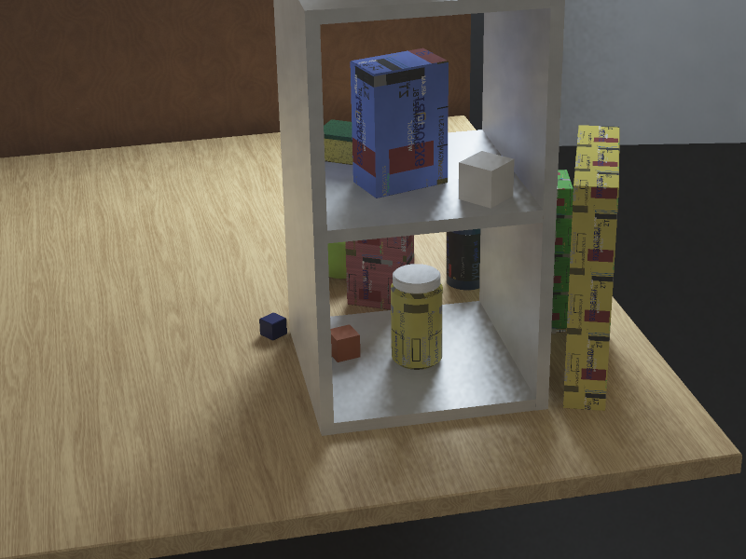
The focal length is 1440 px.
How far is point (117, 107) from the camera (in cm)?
271.8
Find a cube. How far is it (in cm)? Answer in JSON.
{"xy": [345, 343], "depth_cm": 194.7}
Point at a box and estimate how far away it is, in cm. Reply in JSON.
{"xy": [591, 266], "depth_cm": 177.5}
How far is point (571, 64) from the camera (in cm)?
505.2
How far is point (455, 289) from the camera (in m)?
2.184
